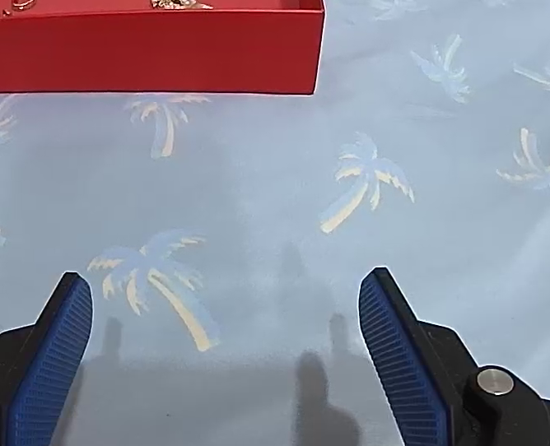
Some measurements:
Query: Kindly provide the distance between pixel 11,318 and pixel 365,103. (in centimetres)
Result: 18.4
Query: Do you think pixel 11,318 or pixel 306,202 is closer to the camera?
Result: pixel 11,318
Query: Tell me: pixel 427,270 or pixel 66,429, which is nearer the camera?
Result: pixel 66,429
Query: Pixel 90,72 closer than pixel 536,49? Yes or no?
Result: Yes.
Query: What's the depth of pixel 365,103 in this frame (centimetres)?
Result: 24.3
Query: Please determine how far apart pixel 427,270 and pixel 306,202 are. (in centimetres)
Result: 5.4
